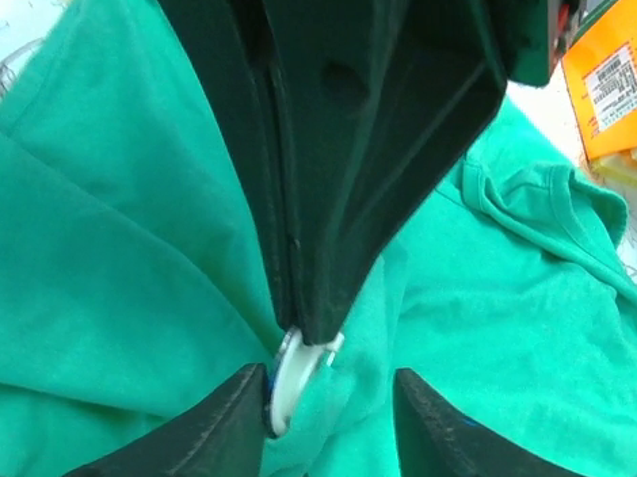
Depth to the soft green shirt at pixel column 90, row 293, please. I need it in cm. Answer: It's 16.2 centimeters away.
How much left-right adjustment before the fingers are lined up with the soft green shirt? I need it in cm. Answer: Approximately 7.3 centimeters left.
